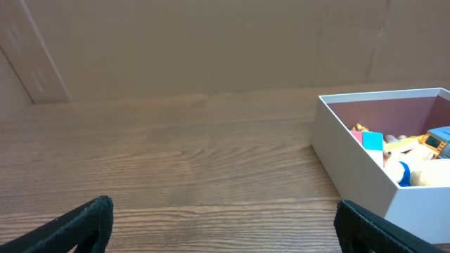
(1) The distance from the gripper fingertips to the toy truck is what (inches)?
Solution: roughly 13.1in
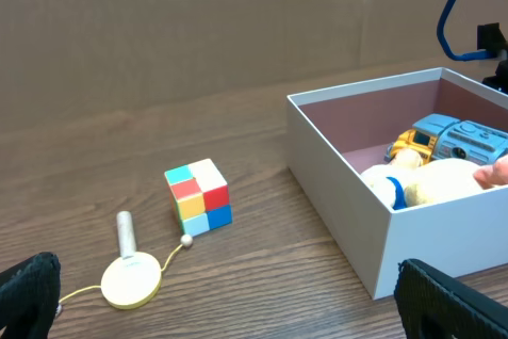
(2) The distance from the gripper fingertips to the colour cube is what (inches)?
Solution: roughly 9.1in
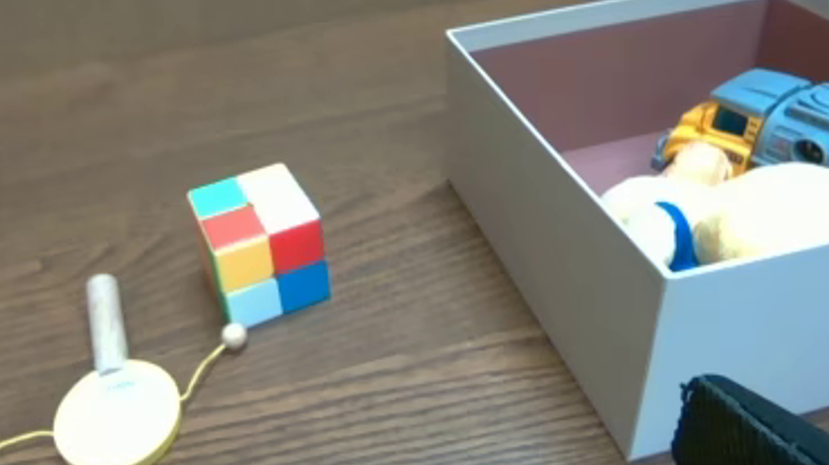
(3) The distance from the gripper fingertips to the colour cube is what (inches)?
Solution: roughly 8.7in
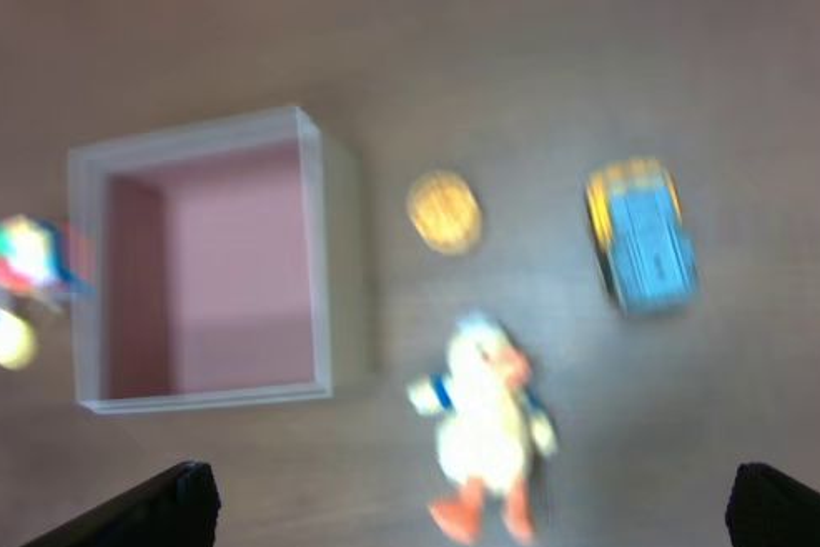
(4) The distance from the gripper fingertips to the small gold round toy at (444, 210) is what (inches)?
Solution: roughly 13.0in
